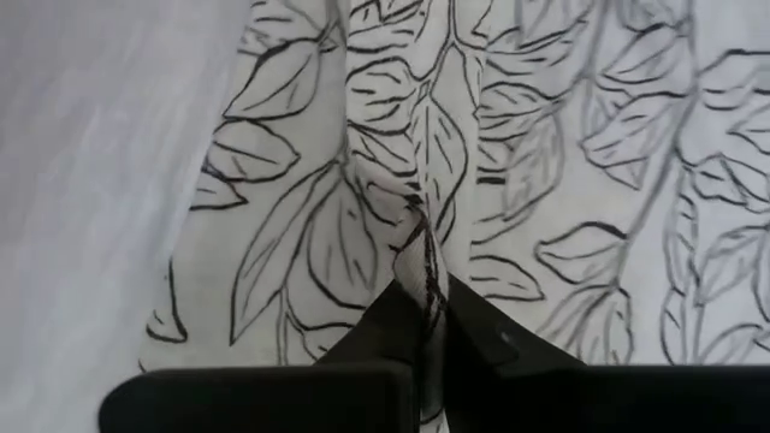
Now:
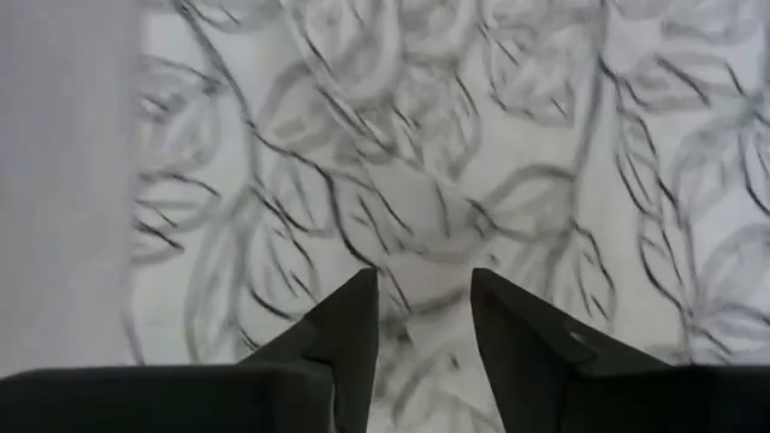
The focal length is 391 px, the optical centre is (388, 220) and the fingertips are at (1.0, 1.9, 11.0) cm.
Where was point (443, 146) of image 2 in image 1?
[527, 176]
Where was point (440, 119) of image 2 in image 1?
[531, 150]
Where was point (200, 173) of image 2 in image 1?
[287, 126]
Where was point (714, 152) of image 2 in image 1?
[738, 251]
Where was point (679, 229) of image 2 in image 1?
[695, 309]
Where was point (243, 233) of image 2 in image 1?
[316, 205]
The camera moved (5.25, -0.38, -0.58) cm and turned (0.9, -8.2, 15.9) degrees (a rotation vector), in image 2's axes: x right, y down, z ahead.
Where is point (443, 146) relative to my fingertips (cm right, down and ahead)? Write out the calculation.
Match in image 1: (527, 176)
Lens distortion: small
With the camera's turn undone = (527, 176) rotated by (-0.9, 8.2, -15.9) degrees = (575, 133)
Disparity in x = 575 − 443 = 132 px
Pixels from centre = 575 − 388 = 187 px
Depth = (focal length × move right − pixels from centre × move ahead) ÷ disparity = (391 × 5.25 − 187 × (-0.58)) ÷ 132 = (2052.75 − (-108.46)) ÷ 132 = 2161.21 ÷ 132 = 16.4 cm
Right of the camera = (x − centre x) × depth ÷ focal length = (443 − 388) × 16.4 ÷ 391 = 2.3 cm
Down from the camera = (y − centre y) × depth ÷ focal length = (146 − 220) × 16.4 ÷ 391 = -3.1 cm
Offset = (right, down, depth) − fingertips = (2.3, -3.1, 16.4) − (1.0, 1.9, 11.0) = (1.3, -5.0, 5.4) cm
Would closing now pinch that exact spot? no
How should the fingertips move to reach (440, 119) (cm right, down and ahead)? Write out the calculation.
Match in image 1: (531, 150)
Lens distortion: small
With the camera's turn undone = (531, 150) rotated by (-0.9, 8.2, -15.9) degrees = (571, 106)
Disparity in x = 571 − 440 = 131 px
Pixels from centre = 571 − 388 = 183 px
Depth = (focal length × move right − pixels from centre × move ahead) ÷ disparity = (391 × 5.25 − 183 × (-0.58)) ÷ 131 = (2052.75 − (-106.14)) ÷ 131 = 2158.89 ÷ 131 = 16.5 cm
Right of the camera = (x − centre x) × depth ÷ focal length = (440 − 388) × 16.5 ÷ 391 = 2.2 cm
Down from the camera = (y − centre y) × depth ÷ focal length = (119 − 220) × 16.5 ÷ 391 = -4.3 cm
Offset = (right, down, depth) − fingertips = (2.2, -4.3, 16.5) − (1.0, 1.9, 11.0) = (1.2, -6.2, 5.5) cm
Would closing now pinch that exact spot? no
